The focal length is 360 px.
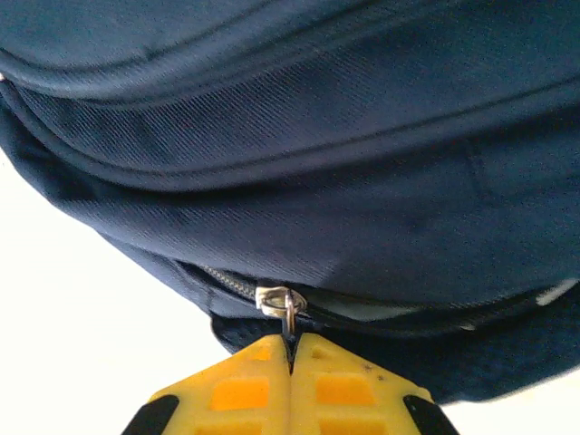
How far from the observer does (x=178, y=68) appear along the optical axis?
0.072 meters

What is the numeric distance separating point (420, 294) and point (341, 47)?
0.060m

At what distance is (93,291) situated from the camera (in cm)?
19.4

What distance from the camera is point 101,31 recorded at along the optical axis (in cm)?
7.4

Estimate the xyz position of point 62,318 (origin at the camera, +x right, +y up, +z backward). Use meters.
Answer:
(-0.130, -0.055, -0.201)

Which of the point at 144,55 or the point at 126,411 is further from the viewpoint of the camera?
the point at 126,411

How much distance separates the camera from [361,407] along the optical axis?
0.200 feet

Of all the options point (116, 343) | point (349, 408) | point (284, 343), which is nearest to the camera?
point (349, 408)

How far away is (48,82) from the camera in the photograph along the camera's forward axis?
0.263 feet

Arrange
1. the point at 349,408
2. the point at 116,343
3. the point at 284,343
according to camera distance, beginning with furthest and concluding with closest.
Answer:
1. the point at 116,343
2. the point at 284,343
3. the point at 349,408

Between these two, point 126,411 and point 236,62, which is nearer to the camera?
point 236,62

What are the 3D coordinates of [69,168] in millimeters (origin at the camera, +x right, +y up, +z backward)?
(-58, 14, -93)

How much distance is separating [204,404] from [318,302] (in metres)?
0.045

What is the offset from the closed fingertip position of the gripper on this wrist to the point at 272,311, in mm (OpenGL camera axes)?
(-5, 11, -3)

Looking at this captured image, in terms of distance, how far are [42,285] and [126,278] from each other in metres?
0.057

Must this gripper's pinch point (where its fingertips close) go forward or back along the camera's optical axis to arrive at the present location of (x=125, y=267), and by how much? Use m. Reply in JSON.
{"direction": "forward", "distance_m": 0.096}

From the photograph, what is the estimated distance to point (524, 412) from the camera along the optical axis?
5.73 inches

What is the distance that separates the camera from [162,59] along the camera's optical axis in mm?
71

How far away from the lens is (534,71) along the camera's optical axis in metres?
0.065

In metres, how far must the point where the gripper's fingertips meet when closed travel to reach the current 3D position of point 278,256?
0.028

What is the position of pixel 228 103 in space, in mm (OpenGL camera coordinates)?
(-13, 25, -76)

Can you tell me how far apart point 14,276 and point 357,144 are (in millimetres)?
227

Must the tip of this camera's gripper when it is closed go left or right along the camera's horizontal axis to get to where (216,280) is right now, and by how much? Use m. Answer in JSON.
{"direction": "left", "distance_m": 0.022}

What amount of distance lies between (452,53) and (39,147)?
101 millimetres

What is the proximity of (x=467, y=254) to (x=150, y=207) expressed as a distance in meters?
0.076

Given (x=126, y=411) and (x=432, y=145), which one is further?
(x=126, y=411)

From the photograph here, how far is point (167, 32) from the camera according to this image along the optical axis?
0.229ft
